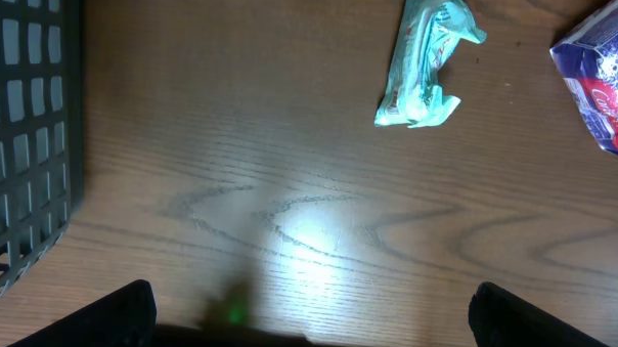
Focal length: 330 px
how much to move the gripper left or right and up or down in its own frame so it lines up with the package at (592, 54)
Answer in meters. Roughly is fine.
0.22 right / 0.05 up
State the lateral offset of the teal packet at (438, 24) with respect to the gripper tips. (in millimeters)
96 right
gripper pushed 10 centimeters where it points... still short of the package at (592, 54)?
Yes.
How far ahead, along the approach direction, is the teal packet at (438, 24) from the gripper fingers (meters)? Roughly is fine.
0.20
